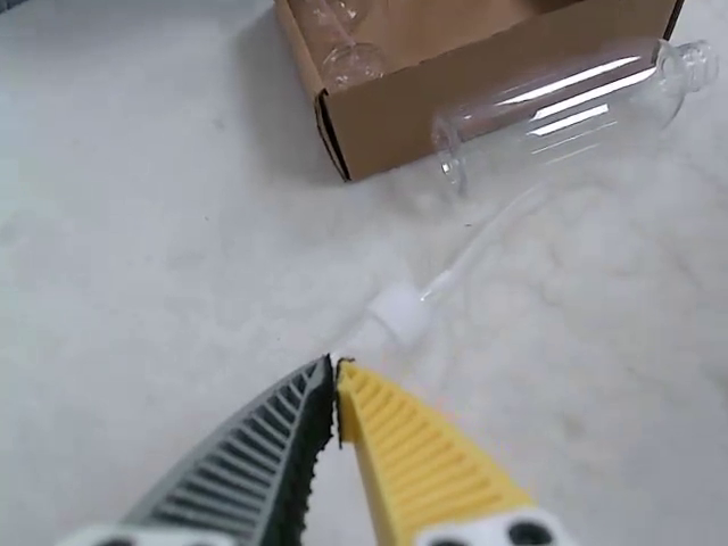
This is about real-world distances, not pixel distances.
**Question:** Calculate the distance from point 225,452 to point 385,484. Tell me briefly.
**Answer:** Best guess: 3.0 cm.

**Question:** Calculate the distance from point 47,415 to point 261,331. Tell me briefly.
**Answer:** Best guess: 9.4 cm.

**Question:** Calculate the distance from point 511,357 to point 595,221. Tell me briefly.
**Answer:** Best guess: 6.8 cm.

**Question:** Check which of point 261,331 and point 225,452 is farther from the camera. Answer in a sentence.
**Answer:** Point 261,331 lies farther out.

**Question:** How far off is point 385,484 from whoever took this picture? Answer in a sentence.
**Answer:** It's 9.0 cm away.

**Question:** Are the camera and point 47,415 less than 8.7 cm apart? Yes or no?
**Answer:** no

**Question:** What's the depth of point 27,469 in this frame? Tell me briefly.
**Answer:** Somewhere near 20.1 cm.

**Question:** So is point 511,357 further from the camera than 10 cm, would you say? Yes or no?
**Answer:** yes

